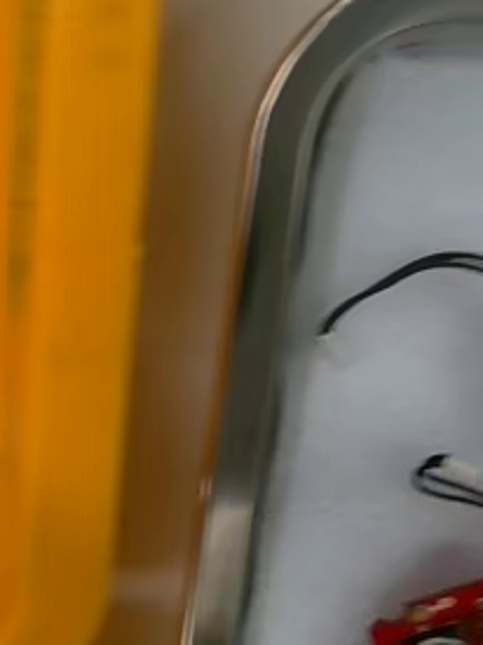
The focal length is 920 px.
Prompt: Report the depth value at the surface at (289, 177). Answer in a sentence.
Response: The camera is 0.190 m from the surface at (289, 177).

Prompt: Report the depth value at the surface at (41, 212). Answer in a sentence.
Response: The camera is 0.146 m from the surface at (41, 212).

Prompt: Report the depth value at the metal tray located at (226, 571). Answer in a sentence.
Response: The camera is 0.216 m from the metal tray located at (226, 571).

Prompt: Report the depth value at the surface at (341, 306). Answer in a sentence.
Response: The camera is 0.227 m from the surface at (341, 306).

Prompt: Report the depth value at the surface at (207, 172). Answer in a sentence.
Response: The camera is 0.215 m from the surface at (207, 172).

